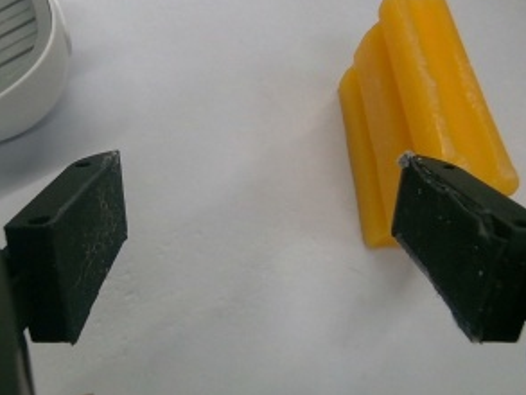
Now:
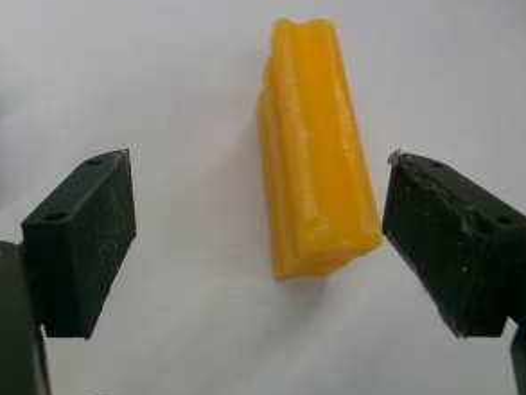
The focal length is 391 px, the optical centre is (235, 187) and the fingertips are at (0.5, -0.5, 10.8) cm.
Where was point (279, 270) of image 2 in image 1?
[369, 239]
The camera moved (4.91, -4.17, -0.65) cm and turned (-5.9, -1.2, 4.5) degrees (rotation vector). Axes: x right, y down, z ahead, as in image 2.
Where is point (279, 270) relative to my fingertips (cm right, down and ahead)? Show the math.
Match in image 1: (369, 239)
Lens distortion: small
With the camera's turn undone = (369, 239) rotated by (5.9, 1.2, -4.5) degrees = (379, 188)
Shift in x = 379 - 279 = 100 px
Pixels from centre = 379 - 235 = 144 px
Depth = (focal length * move right - pixels from centre * move ahead) / shift = (391 * 4.91 - 144 * (-0.65)) / 100 = (1919.81 - (-93.6)) / 100 = 2013.41 / 100 = 20.1 cm
Right of the camera = (x - centre x) * depth / focal length = (279 - 235) * 20.1 / 391 = 2.3 cm
Down from the camera = (y - centre y) * depth / focal length = (270 - 187) * 20.1 / 391 = 4.3 cm
From the fingertips = (right, down, depth) - fingertips = (2.3, 4.3, 20.1) - (0.5, -0.5, 10.8) = (1.8, 4.8, 9.3) cm
Between the fingers? no
